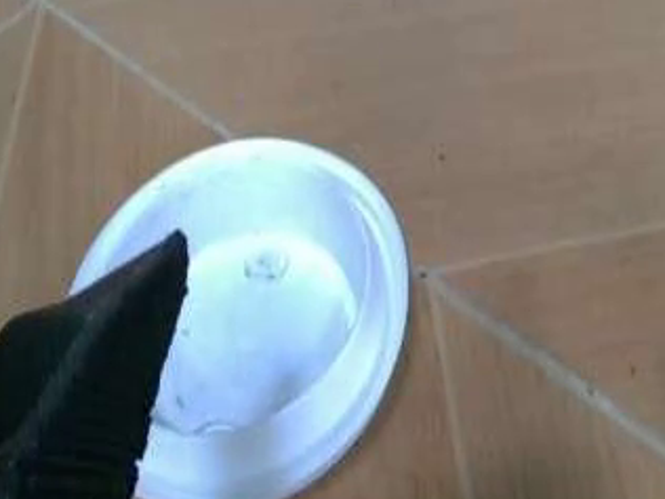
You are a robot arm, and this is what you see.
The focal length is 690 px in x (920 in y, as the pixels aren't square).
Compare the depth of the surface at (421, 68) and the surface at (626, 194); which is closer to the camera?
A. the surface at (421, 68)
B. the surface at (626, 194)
B
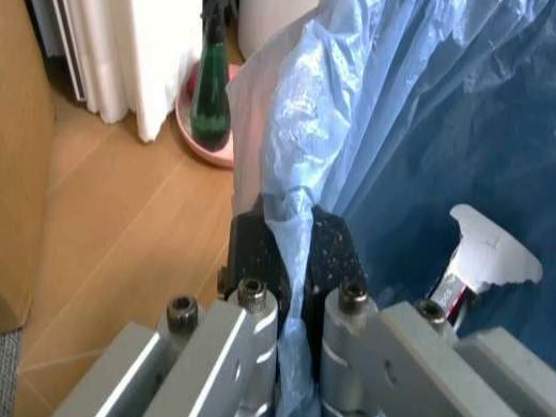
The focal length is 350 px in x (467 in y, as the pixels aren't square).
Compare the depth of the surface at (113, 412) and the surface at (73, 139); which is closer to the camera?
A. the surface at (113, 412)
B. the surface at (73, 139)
A
